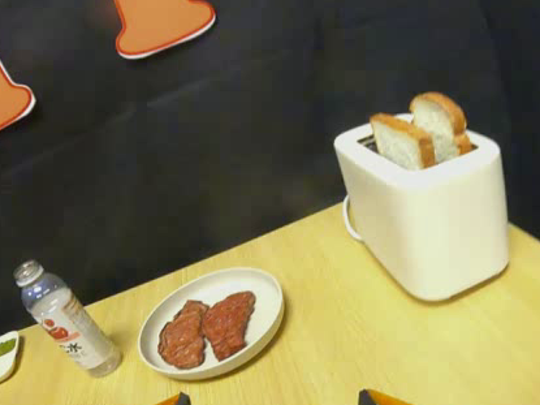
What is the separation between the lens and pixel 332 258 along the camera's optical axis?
1.835ft

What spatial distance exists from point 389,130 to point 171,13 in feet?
1.333

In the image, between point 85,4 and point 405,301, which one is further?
point 85,4

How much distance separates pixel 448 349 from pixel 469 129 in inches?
20.21

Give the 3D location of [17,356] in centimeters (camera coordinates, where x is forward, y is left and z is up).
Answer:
(61.2, 46.2, -31.6)

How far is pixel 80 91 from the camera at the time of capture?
59.4cm

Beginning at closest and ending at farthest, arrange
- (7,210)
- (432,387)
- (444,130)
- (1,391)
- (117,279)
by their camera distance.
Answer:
(432,387), (444,130), (1,391), (7,210), (117,279)

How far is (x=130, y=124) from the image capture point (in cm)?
63.0

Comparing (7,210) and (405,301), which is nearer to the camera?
(405,301)

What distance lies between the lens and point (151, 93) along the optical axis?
0.616 m

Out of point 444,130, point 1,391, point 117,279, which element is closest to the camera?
point 444,130

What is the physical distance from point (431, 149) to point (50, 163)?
584 millimetres

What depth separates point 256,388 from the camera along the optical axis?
38.4 centimetres

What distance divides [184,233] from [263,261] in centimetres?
17.7

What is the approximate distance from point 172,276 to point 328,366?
375 mm

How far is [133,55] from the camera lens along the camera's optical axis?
1.930 ft

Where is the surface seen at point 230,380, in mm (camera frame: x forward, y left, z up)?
(408, 41, -216)

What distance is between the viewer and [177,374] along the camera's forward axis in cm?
41.8

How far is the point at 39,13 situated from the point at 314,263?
613 mm

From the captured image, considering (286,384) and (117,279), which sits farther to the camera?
(117,279)

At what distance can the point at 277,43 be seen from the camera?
614 millimetres

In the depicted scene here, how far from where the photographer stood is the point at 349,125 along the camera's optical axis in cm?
68.7

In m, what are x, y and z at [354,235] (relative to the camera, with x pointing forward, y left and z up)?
(0.580, -0.120, -0.052)
